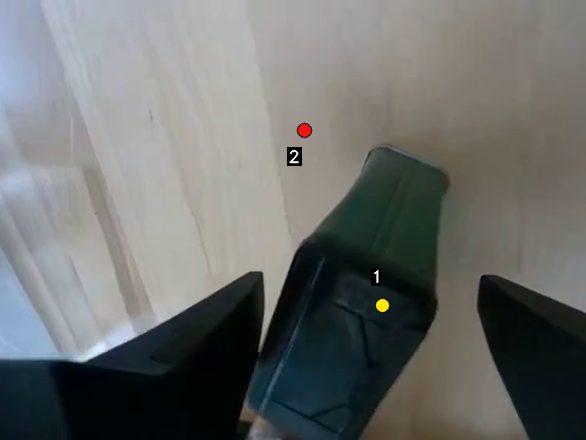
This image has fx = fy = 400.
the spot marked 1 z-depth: 0.08 m.
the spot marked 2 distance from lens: 0.16 m.
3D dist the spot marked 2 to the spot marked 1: 0.10 m.
